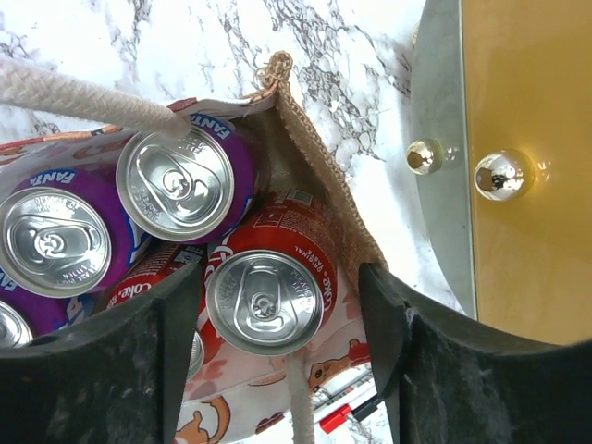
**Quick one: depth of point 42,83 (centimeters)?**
7.4

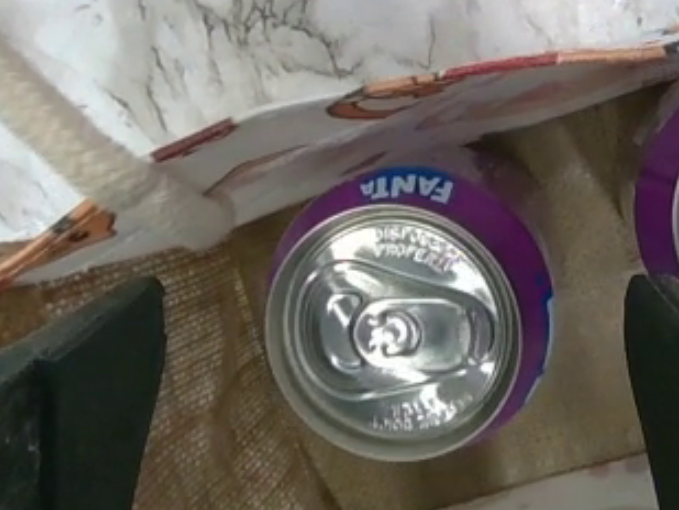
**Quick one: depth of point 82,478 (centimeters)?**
11.7

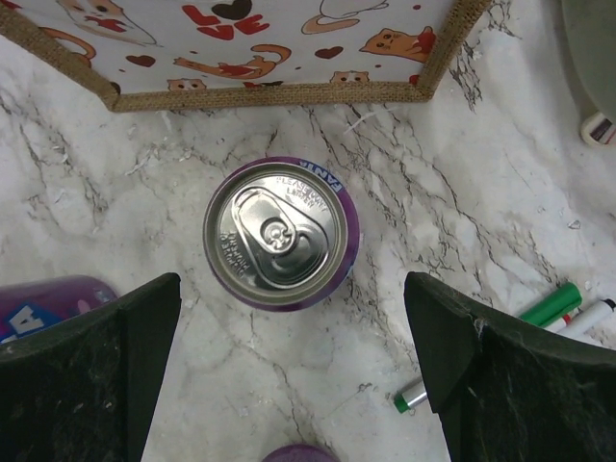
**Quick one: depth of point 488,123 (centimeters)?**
25.3

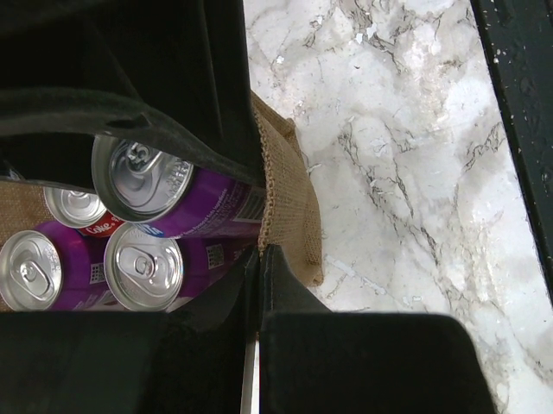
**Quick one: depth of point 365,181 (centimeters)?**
27.0

